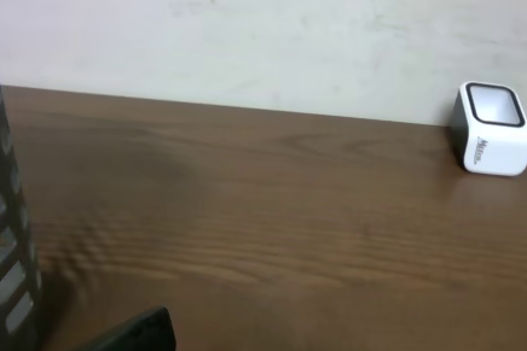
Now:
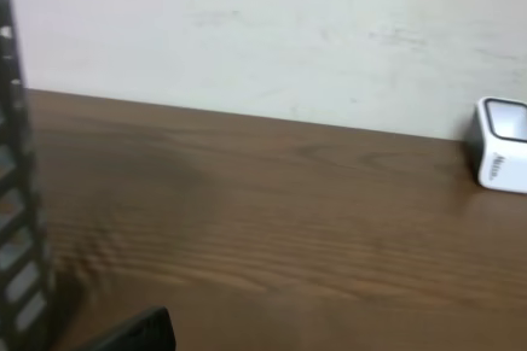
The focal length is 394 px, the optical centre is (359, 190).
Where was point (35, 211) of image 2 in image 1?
[19, 211]
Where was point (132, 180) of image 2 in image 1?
[115, 176]
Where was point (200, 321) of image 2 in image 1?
[192, 314]
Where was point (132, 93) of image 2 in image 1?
[109, 87]
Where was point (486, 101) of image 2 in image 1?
[468, 86]
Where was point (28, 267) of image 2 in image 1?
[14, 268]
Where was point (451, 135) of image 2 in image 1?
[435, 121]
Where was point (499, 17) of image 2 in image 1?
[479, 1]
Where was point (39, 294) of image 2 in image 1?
[26, 295]
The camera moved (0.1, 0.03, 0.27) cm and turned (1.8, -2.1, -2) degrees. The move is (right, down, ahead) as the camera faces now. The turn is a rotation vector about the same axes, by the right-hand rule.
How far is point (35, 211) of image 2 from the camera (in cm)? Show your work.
In image 1: (19, 211)
Lens distortion: too large to triangulate
Estimated depth ≈ 21.2 cm
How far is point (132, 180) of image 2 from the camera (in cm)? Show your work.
In image 1: (115, 176)
Lens distortion: small
Corrected for the turn = (115, 176) rotated by (-1.8, 2.1, 2) degrees = (135, 180)
Shift in x = 135 − 132 = 3 px, too small to triangulate
Estimated depth ≈ 41.6 cm
